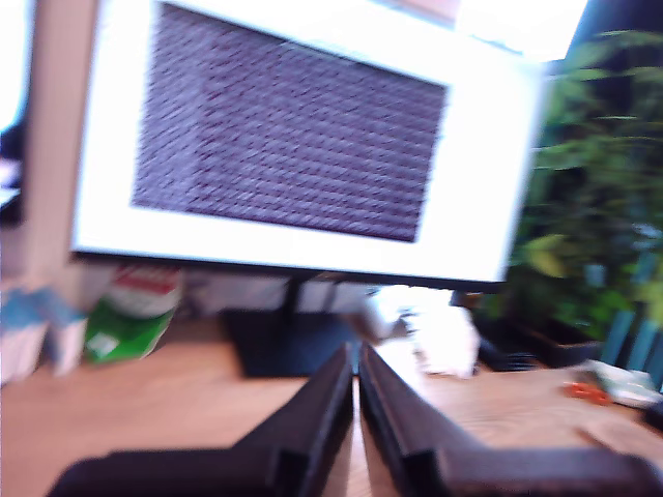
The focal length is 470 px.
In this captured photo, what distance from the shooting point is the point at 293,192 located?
52.8 cm

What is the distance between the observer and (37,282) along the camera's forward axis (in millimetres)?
534

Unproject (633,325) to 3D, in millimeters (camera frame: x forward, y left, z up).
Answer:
(815, -502, -118)

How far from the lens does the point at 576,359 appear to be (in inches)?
30.39

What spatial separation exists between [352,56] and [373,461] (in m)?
0.495

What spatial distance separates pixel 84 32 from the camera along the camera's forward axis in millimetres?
484

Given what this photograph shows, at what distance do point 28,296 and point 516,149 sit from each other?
2.024 feet

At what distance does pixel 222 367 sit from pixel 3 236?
0.921 ft

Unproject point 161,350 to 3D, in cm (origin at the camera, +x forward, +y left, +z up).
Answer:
(54.9, 21.2, -10.9)

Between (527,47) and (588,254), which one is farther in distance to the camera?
(588,254)

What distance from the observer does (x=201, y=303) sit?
0.655 metres

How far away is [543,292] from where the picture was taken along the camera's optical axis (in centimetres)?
71.7

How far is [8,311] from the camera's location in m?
0.455

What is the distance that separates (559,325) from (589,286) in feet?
0.431

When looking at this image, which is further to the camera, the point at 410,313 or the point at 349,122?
the point at 410,313

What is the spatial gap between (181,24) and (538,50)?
455 mm

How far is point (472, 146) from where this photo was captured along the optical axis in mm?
613

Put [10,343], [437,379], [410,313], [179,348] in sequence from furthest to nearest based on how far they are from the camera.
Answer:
[410,313], [437,379], [179,348], [10,343]

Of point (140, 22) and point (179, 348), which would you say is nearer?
point (140, 22)

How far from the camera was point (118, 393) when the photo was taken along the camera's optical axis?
17.93 inches

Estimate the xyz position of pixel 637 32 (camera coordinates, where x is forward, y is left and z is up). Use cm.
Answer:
(74.9, -47.0, 36.1)

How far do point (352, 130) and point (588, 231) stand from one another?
423mm

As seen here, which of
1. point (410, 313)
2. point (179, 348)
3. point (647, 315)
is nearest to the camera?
point (179, 348)
